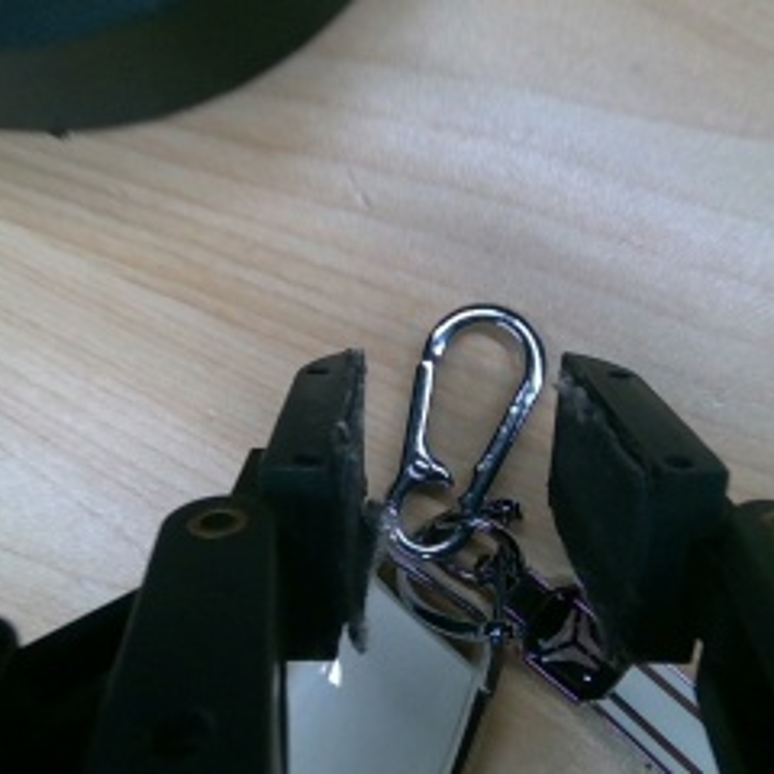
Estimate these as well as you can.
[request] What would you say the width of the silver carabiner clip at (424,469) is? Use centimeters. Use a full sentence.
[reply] The width across the silver carabiner clip at (424,469) works out to 1.9 centimeters.
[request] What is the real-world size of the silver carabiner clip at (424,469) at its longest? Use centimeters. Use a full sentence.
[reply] Judging from the image, the silver carabiner clip at (424,469) is about 4.7 centimeters long.
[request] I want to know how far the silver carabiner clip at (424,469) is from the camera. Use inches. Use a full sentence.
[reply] The distance from the camera to the silver carabiner clip at (424,469) is 5.0 inches.
